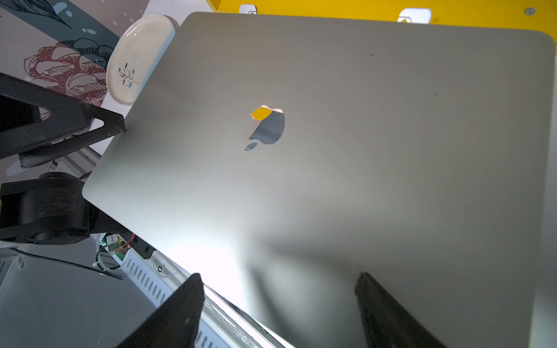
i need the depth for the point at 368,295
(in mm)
81 mm

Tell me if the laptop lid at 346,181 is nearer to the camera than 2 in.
No

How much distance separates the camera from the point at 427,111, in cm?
12.0 cm

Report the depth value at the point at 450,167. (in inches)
4.2 in

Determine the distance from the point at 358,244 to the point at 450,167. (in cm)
6.4 cm

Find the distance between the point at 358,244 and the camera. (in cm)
10.8 cm

